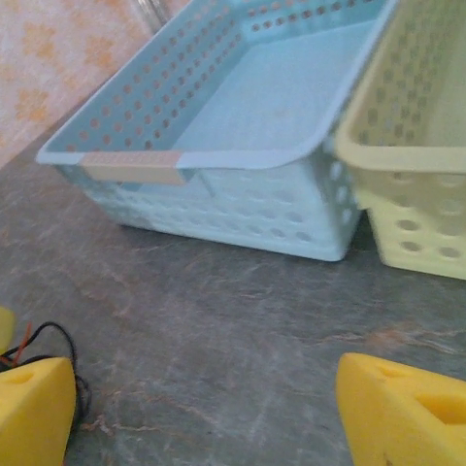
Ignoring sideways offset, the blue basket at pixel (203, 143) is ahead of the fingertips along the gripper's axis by 26.7 cm.
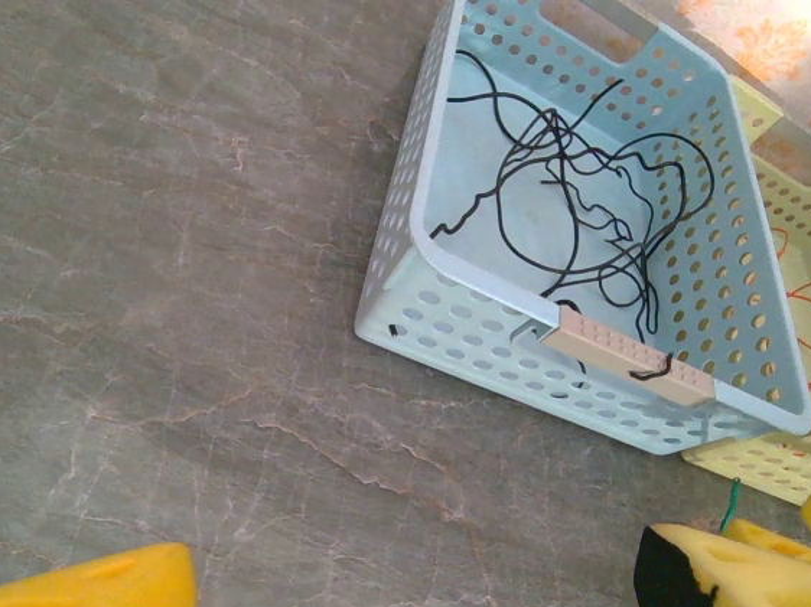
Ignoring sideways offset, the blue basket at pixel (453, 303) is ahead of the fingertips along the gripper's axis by 13.9 cm.
